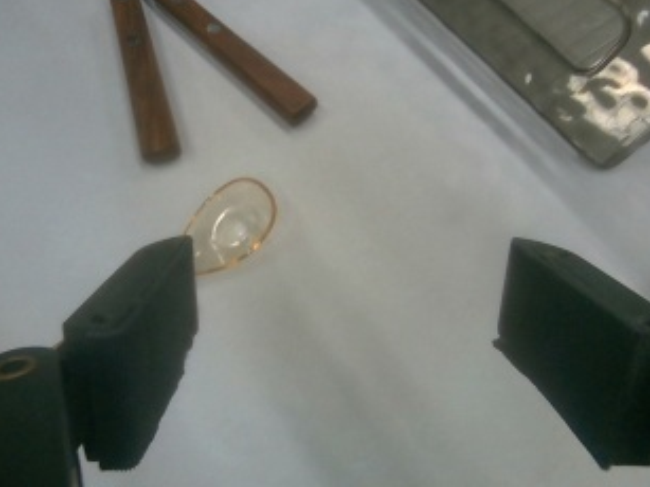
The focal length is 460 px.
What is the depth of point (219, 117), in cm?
20.6
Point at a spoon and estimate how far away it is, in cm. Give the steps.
Pixel: (233, 219)
Edge pixels: (203, 202), (253, 252)
Size in pixels = sqrt((253 - 203)^2 + (252 - 202)^2) = 71 px
Actual size ≈ 3.0 cm
Distance = focal length * actual size / size in pixels = 460 * 3.0 / 71 = 19.4 cm
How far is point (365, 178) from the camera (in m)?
0.199
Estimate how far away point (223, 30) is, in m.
0.214
